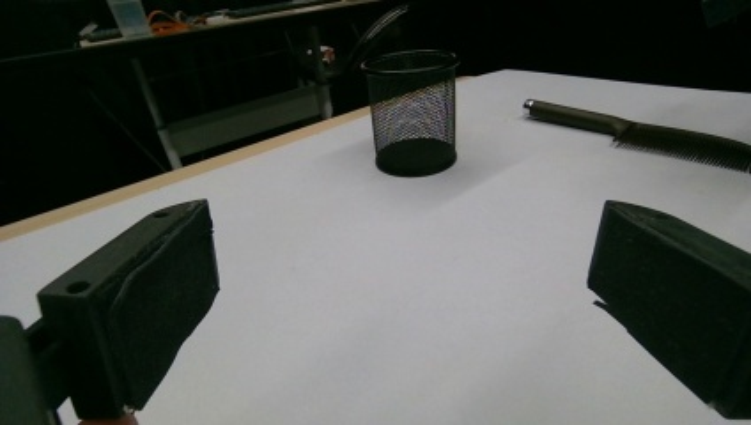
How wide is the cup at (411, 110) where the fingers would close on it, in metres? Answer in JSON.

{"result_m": 0.077}

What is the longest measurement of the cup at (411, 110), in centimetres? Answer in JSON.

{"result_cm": 12.1}

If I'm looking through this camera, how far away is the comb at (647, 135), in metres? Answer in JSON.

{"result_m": 0.370}

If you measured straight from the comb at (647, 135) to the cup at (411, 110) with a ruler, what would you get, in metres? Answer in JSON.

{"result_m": 0.235}

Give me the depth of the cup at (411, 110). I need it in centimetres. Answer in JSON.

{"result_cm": 33.8}

